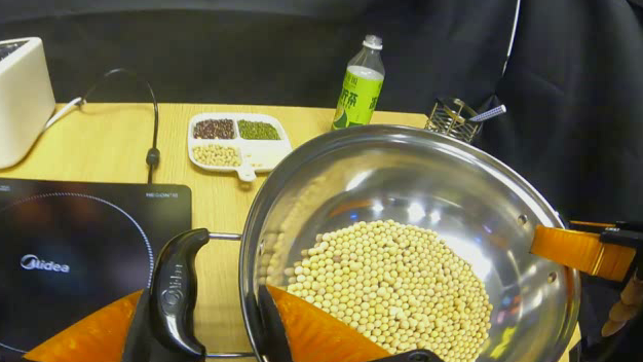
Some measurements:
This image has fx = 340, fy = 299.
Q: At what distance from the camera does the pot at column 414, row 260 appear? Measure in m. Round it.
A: About 0.24 metres.
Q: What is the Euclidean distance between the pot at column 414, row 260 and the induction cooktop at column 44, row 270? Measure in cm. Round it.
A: roughly 30 centimetres
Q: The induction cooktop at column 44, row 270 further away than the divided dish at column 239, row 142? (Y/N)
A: N
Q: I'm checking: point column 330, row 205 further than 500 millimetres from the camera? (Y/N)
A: N
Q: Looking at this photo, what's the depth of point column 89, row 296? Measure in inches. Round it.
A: Close to 8 inches.
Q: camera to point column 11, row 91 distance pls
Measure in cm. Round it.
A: Its depth is about 27 centimetres.
